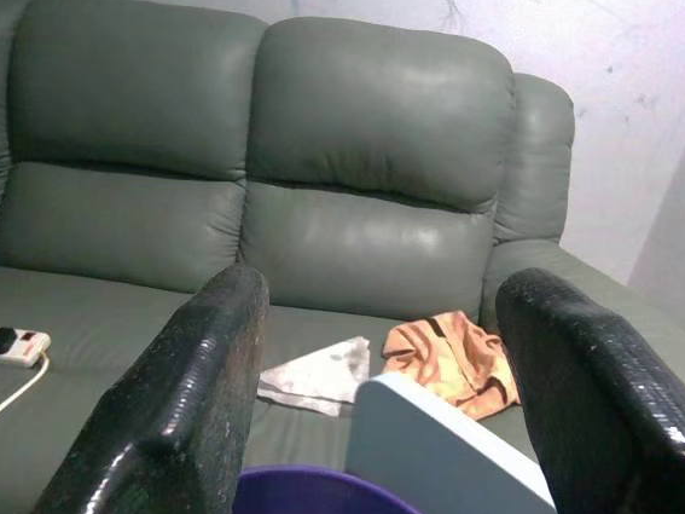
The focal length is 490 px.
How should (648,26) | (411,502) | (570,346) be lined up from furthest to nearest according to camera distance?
(648,26), (411,502), (570,346)

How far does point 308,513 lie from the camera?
1.380 ft

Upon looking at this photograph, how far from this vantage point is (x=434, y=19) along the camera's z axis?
3.807ft

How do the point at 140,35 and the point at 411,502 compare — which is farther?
the point at 140,35

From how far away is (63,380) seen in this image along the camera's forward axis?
709 millimetres

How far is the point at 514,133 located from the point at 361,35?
1.222ft

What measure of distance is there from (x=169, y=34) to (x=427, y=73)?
0.515 metres

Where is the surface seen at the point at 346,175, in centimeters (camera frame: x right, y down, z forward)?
(0.7, -16.4, 99.7)

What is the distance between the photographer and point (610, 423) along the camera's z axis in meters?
0.062

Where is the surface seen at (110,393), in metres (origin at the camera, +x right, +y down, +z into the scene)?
(-0.029, 0.017, 0.062)

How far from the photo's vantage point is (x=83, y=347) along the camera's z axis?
785 mm

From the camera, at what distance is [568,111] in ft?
3.525

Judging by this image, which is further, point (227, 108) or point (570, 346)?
point (227, 108)

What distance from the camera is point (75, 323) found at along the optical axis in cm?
83.6

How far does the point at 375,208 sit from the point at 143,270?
0.480 metres

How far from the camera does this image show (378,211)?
3.294ft

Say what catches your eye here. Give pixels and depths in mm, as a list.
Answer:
- white paper (318, 374): 794 mm
- orange wrapper (452, 358): 839 mm

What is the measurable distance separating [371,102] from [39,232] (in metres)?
0.709
